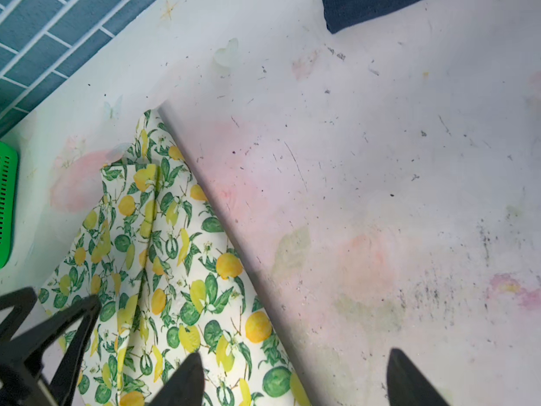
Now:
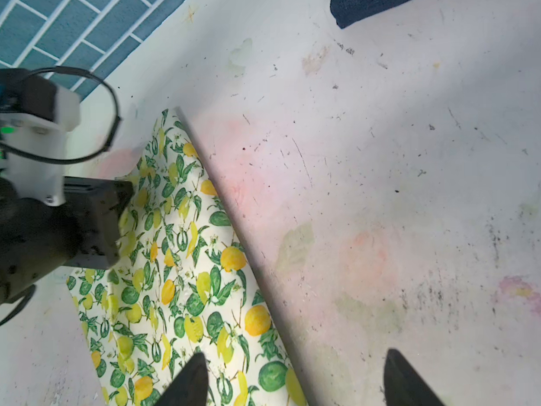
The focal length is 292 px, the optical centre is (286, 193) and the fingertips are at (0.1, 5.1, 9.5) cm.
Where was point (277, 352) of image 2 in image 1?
[280, 357]
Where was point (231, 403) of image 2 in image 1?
out of view
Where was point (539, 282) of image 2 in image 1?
[526, 279]
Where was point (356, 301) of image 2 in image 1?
[356, 303]
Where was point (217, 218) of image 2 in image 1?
[210, 224]
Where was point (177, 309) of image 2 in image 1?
[170, 319]
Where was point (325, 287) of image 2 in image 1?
[324, 290]
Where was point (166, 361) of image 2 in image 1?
[158, 373]
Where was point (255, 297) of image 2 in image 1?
[254, 303]
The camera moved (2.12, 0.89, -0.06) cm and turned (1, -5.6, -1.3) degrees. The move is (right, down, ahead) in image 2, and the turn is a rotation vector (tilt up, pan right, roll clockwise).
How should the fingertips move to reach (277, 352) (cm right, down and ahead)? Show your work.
Same point in image 1: (280, 357)
Lens distortion: small
Without the rotation = (280, 357) rotated by (-1, 5.6, 1.3) degrees = (305, 364)
Parallax in x = 305 − 277 = 28 px
Pixels from centre = 305 − 286 = 19 px
Depth = (focal length × move right − pixels from centre × move ahead) / parallax = (292 × 2.12 − 19 × (-0.06)) / 28 = (619.04 − (-1.14)) / 28 = 620.18 / 28 = 22.1 cm
Right of the camera ≈ -0.7 cm
Down from the camera ≈ 11.2 cm
From the fingertips = (right, down, depth) − fingertips = (-0.7, 11.2, 22.1) − (0.1, 5.1, 9.5) = (-0.8, 6.1, 12.6) cm
Between the fingers? no
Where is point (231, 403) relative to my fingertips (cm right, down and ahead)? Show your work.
Same point in image 1: out of view, so can't triangulate
Depth ≈ 23.8 cm
Right of the camera ≈ -4.5 cm
Down from the camera ≈ 16.0 cm
From the fingertips = (right, down, depth) − fingertips = (-4.5, 16.0, 23.8) − (0.1, 5.1, 9.5) = (-4.6, 10.9, 14.3) cm
Between the fingers? no
